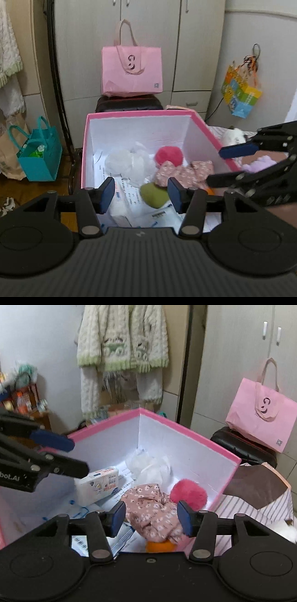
viewer distance to the pink box seen at 205,129	28 cm.
more distant: pixel 254,180 or pixel 17,108	Pixel 17,108.
proximity winner pixel 126,35 vs pixel 206,110	Pixel 126,35.
